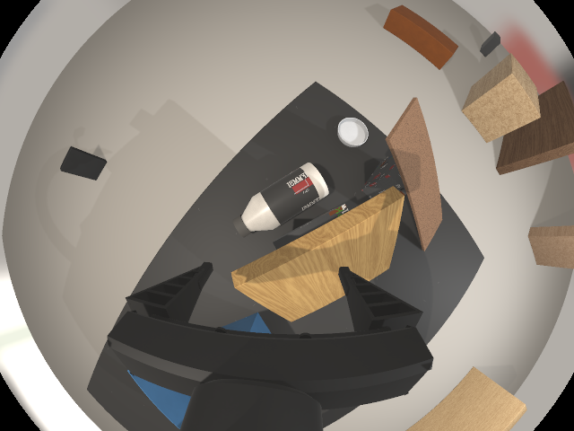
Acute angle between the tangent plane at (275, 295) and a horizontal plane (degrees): 50
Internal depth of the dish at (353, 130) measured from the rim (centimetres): 1
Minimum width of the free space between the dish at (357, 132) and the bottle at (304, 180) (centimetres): 8
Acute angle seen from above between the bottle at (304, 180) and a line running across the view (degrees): 32
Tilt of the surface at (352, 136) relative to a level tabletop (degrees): 0
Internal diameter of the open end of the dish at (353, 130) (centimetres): 5
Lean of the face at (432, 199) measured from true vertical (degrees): 51
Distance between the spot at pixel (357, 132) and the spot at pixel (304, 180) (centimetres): 15
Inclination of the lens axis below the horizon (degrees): 86
